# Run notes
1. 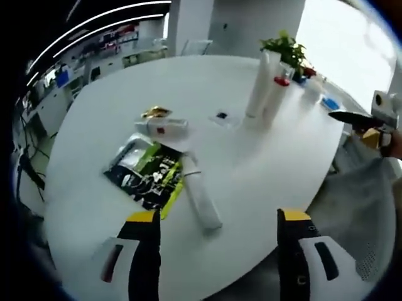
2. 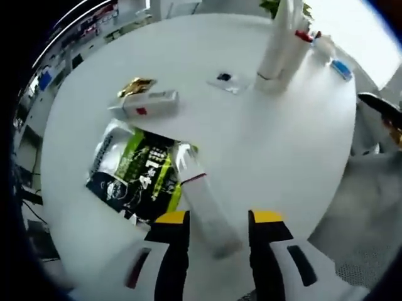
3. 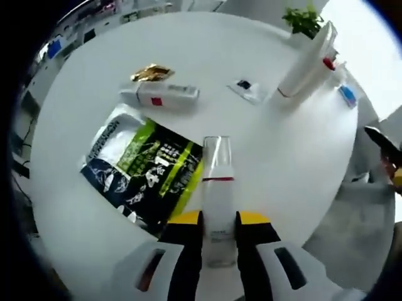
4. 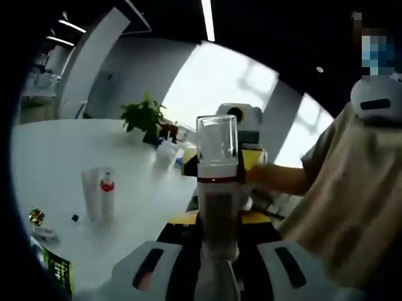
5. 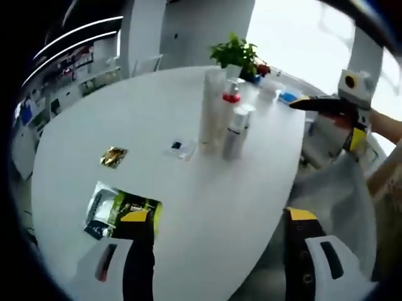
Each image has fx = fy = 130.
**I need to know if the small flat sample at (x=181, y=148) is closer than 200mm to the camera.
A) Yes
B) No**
B)

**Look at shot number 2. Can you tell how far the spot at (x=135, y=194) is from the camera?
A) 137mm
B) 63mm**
A)

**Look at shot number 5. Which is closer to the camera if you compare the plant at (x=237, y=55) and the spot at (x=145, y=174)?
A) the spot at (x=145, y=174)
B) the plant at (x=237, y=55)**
A)

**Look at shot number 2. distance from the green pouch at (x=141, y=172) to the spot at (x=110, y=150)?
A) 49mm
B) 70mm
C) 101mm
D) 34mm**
B)

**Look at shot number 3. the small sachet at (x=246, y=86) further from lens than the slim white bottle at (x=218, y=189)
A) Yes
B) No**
A)

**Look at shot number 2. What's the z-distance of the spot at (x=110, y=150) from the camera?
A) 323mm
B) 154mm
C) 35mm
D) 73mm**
B)

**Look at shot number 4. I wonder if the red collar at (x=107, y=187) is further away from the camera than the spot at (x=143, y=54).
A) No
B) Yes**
A)

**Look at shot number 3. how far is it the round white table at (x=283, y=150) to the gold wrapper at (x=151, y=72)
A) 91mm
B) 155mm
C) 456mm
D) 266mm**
D)

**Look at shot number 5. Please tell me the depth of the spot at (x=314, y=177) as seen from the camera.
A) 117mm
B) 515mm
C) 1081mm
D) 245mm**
D)

